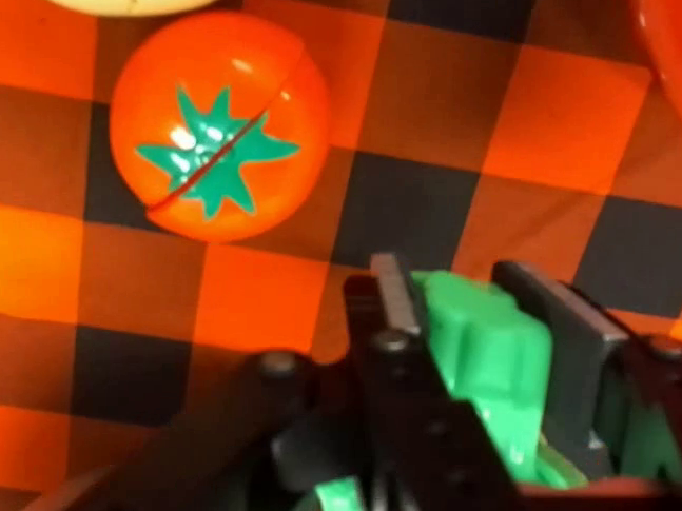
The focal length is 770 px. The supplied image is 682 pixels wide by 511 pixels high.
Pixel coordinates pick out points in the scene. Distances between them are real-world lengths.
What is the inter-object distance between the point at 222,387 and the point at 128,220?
145mm

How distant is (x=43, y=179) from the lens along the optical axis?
239 mm

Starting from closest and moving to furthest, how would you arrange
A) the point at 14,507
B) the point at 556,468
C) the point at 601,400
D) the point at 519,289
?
1. the point at 601,400
2. the point at 556,468
3. the point at 519,289
4. the point at 14,507

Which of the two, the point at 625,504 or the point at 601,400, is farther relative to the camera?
the point at 601,400

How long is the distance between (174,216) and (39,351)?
103 mm

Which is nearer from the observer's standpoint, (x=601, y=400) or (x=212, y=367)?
(x=601, y=400)

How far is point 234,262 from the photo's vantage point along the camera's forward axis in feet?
0.842

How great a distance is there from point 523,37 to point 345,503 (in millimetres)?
146

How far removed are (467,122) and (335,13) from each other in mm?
52

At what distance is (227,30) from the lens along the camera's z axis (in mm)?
188

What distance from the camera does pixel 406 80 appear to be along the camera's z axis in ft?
0.749

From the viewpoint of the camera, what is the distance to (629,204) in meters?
0.251

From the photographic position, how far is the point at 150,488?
0.094 metres

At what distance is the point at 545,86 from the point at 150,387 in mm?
170

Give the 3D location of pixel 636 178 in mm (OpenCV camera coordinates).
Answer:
(93, -24, 247)

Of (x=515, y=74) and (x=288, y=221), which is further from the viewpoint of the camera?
(x=288, y=221)

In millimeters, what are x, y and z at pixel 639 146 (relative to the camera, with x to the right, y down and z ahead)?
(92, -34, 242)

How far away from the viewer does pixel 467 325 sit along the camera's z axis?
0.473 feet

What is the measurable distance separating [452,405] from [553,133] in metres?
0.153

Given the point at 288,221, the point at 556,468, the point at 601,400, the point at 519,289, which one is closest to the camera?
the point at 601,400

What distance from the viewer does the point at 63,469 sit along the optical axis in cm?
29.7

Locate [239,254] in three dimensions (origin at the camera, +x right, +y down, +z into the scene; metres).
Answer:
(-0.034, 0.000, 0.255)

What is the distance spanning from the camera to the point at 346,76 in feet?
0.744
